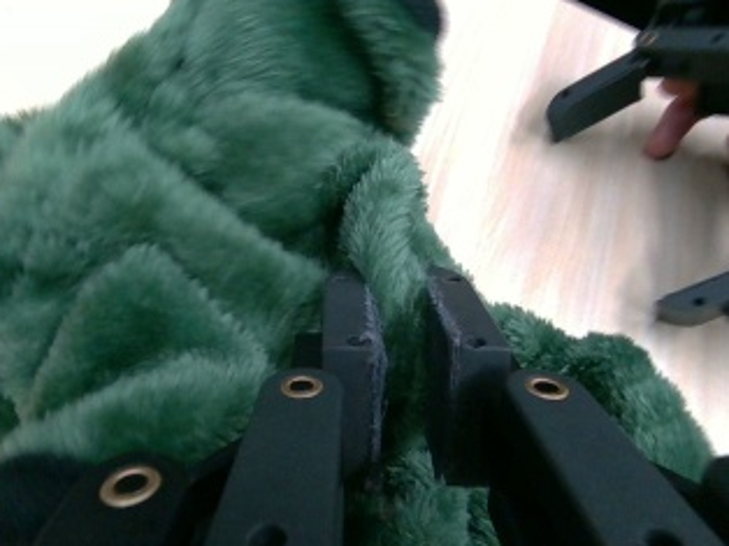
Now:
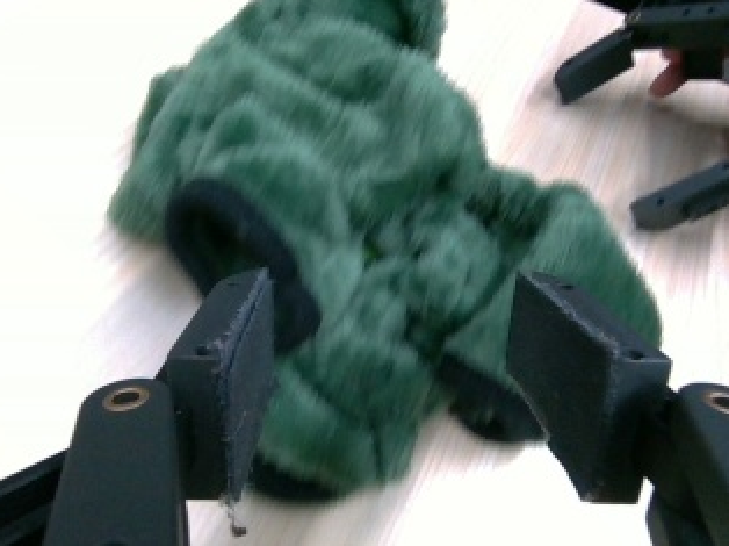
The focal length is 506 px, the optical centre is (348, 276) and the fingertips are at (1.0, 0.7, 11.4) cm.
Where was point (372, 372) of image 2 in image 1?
out of view
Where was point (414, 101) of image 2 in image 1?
[390, 247]
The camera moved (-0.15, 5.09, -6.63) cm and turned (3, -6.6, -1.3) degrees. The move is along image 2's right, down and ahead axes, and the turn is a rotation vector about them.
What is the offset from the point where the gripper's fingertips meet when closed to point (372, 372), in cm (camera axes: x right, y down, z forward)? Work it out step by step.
Same point in image 1: out of view, so can't triangulate
Estimated depth: about 14.1 cm
Right of the camera = (x - centre x) * depth / focal length = (372 - 348) * 14.1 / 506 = 0.7 cm
Down from the camera = (y - centre y) * depth / focal length = (372 - 276) * 14.1 / 506 = 2.7 cm
Offset = (right, down, depth) - fingertips = (0.7, 2.7, 14.1) - (1.0, 0.7, 11.4) = (-0.3, 2.0, 2.7) cm
Would closing now pinch that exact spot? no
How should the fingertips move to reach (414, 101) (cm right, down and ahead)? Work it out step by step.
Same point in image 1: (390, 247)
Lens distortion: small
Corrected for the turn = (390, 247) rotated by (-3, 6.6, 1.3) degrees = (450, 275)
Parallax in y = 275 - 101 = 174 px
Pixels from centre = 275 - 276 = -1 px
Depth = (focal length * move down - pixels from centre * move ahead) / parallax = (506 * 5.09 - (-1) * (-6.63)) / 174 = (2575.54 - 6.63) / 174 = 2568.91 / 174 = 14.8 cm
Right of the camera = (x - centre x) * depth / focal length = (414 - 348) * 14.8 / 506 = 1.9 cm
Down from the camera = (y - centre y) * depth / focal length = (101 - 276) * 14.8 / 506 = -5.1 cm
Offset = (right, down, depth) - fingertips = (1.9, -5.1, 14.8) - (1.0, 0.7, 11.4) = (0.9, -5.8, 3.4) cm
Would closing now pinch that exact spot? no
